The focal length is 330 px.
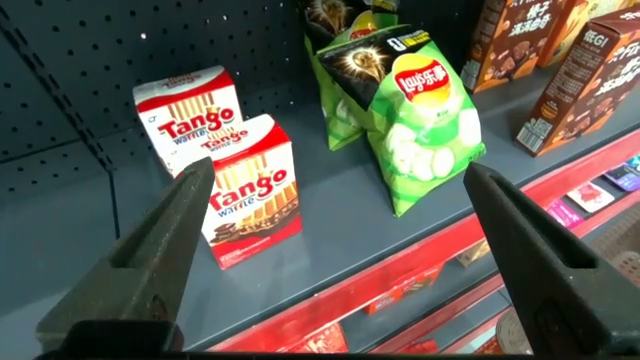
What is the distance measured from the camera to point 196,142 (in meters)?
0.279

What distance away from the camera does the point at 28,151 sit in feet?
1.268

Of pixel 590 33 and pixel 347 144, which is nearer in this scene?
pixel 590 33

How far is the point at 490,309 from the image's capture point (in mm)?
1112

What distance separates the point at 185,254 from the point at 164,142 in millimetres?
285

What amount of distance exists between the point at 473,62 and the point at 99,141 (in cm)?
55.3

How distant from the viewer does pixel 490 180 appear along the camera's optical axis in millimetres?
105

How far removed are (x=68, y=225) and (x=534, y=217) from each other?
485 millimetres

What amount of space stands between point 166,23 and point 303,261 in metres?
0.314

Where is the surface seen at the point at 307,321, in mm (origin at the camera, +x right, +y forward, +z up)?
(-11, 331, -145)

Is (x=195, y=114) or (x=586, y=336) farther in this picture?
(x=195, y=114)

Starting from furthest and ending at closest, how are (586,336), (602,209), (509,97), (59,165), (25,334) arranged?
(602,209) → (509,97) → (59,165) → (25,334) → (586,336)

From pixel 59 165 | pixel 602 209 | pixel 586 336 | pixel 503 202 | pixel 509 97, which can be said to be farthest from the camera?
pixel 602 209

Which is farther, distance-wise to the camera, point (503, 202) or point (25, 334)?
point (25, 334)

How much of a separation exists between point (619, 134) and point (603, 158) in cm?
5.0

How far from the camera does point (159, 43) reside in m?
0.383

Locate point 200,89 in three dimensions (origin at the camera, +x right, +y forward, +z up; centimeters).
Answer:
(-12.3, 33.8, 9.3)

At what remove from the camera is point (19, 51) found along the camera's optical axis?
325 mm

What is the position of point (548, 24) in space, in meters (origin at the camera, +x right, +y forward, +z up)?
(0.356, 0.497, 0.239)

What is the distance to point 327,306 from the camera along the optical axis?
0.337 meters

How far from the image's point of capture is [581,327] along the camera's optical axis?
66mm

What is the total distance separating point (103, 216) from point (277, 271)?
240 mm

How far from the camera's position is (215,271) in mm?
352
